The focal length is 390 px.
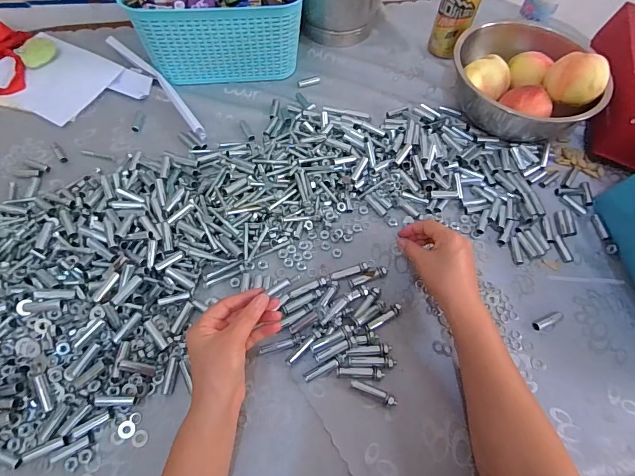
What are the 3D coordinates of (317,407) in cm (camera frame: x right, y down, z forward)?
(0.0, 18.8, 43.5)

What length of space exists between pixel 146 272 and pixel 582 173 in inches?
25.76

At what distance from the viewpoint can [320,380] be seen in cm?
45.0

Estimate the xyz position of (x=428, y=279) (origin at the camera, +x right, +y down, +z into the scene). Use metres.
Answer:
(0.126, 0.048, 0.448)

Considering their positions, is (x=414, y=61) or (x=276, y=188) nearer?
(x=276, y=188)

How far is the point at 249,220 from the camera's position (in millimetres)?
526

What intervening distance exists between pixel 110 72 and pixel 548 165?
0.742 meters

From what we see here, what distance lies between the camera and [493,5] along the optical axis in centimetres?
85.6

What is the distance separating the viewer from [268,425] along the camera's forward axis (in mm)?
426

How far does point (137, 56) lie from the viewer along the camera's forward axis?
27.07 inches

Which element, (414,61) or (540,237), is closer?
(540,237)

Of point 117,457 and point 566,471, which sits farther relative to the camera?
point 117,457

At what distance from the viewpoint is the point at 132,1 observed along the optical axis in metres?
0.571

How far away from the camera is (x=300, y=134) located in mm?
599

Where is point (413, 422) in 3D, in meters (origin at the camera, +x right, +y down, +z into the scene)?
(0.106, 0.204, 0.433)

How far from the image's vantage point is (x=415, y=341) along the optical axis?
0.479 m

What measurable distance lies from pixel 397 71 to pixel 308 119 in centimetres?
21.5

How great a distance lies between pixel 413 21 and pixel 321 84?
0.904 feet

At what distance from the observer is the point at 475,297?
0.435 m

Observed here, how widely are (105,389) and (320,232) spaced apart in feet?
1.033

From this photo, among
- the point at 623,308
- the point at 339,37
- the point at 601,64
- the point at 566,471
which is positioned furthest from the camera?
the point at 339,37

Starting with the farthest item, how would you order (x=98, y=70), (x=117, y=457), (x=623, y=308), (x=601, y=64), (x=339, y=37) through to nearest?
(x=339, y=37) > (x=98, y=70) > (x=601, y=64) > (x=623, y=308) > (x=117, y=457)

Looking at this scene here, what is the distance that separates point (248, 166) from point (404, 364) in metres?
0.340
